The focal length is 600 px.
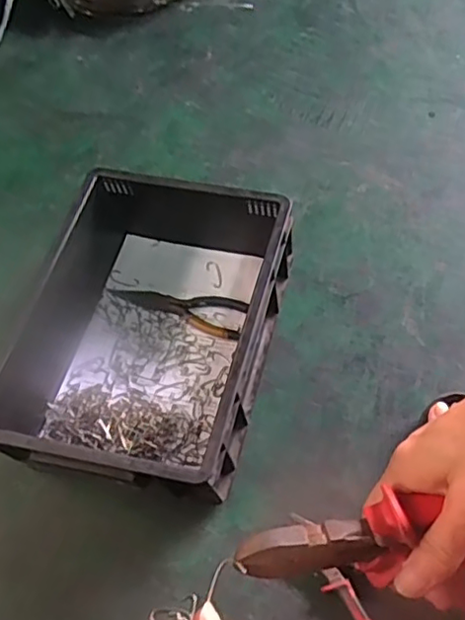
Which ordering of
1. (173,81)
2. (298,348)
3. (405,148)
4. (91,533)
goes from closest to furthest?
(91,533), (298,348), (405,148), (173,81)

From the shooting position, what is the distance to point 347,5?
1027 mm

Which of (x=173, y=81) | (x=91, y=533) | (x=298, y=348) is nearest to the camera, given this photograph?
(x=91, y=533)

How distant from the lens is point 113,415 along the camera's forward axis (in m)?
0.68

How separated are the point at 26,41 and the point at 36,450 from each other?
29.98 inches

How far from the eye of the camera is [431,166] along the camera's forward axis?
0.82 metres

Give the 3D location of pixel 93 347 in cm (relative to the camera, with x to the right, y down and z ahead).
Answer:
(-16.3, 4.6, 75.2)

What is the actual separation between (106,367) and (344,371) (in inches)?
11.16

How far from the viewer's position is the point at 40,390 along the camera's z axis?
2.340 ft

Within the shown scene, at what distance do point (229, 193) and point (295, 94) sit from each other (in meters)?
0.33

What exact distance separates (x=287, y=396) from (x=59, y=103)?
609 millimetres

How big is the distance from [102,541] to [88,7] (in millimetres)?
894

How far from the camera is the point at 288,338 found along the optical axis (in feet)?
2.37

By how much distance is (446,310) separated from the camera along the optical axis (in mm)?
704

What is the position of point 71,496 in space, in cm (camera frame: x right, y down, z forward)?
(-16.9, 20.2, 66.8)

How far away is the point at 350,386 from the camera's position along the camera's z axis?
0.68 m

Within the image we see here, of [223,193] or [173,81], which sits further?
[173,81]

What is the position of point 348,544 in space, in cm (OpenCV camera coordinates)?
(5.3, 10.7, 26.2)

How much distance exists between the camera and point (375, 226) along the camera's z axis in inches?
30.89

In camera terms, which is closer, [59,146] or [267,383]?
[267,383]

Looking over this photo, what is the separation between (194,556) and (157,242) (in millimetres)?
398

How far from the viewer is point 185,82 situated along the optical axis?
98.6 centimetres
